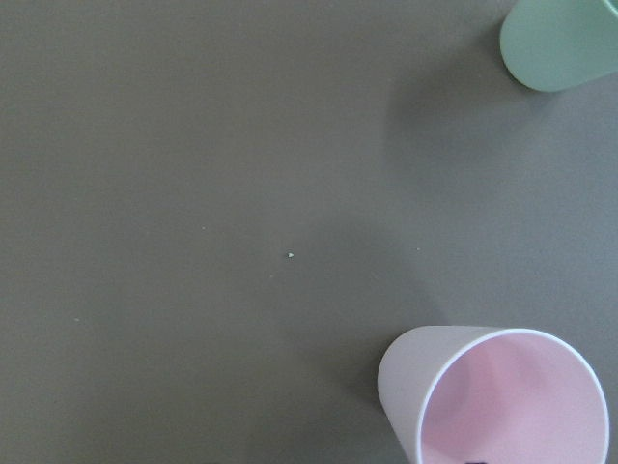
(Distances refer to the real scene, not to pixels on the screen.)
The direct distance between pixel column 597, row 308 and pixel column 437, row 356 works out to 138 mm.
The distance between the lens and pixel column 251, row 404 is 227 mm.
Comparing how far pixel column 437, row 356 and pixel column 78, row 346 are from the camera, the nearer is pixel column 437, row 356.
